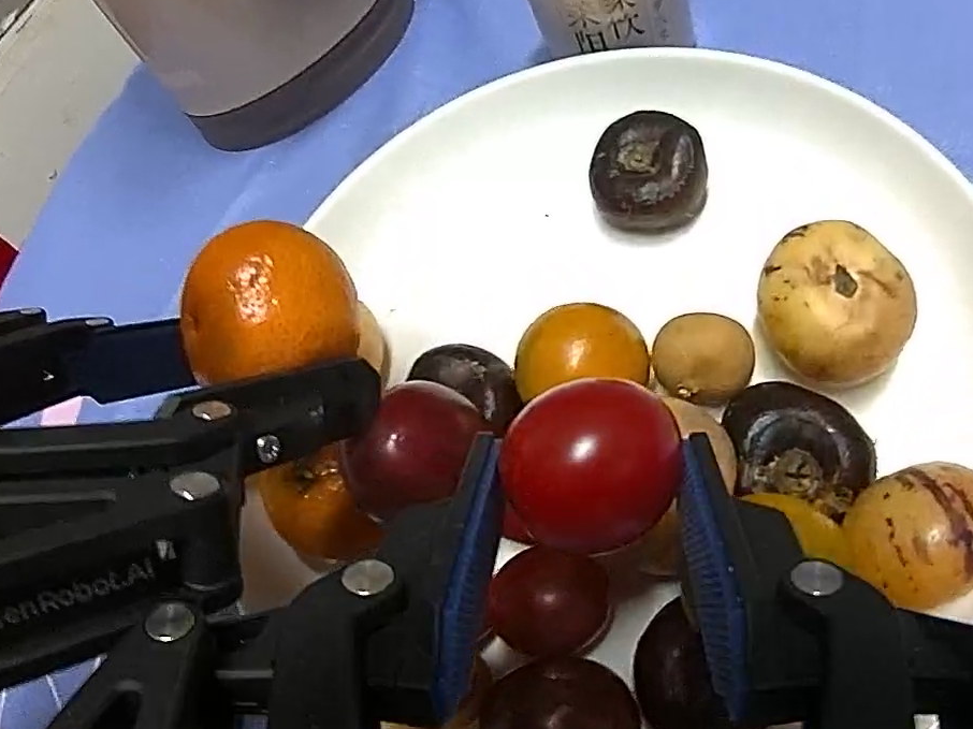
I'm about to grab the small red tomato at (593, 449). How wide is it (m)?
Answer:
0.031 meters.
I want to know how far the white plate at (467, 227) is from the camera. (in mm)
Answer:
248 millimeters.
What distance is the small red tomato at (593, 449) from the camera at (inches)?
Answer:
4.2 inches.
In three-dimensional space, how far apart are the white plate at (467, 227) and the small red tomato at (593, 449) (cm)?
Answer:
15.8 centimeters.
